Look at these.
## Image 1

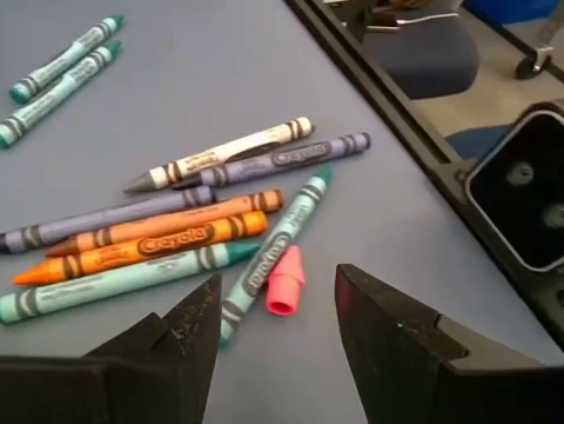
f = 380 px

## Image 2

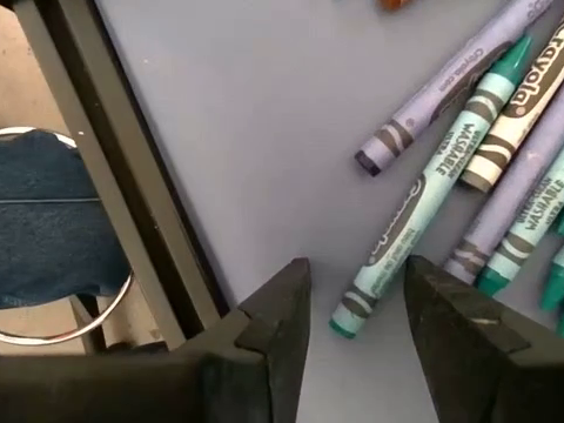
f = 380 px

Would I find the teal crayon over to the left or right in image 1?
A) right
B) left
B)
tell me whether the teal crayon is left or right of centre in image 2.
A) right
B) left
A)
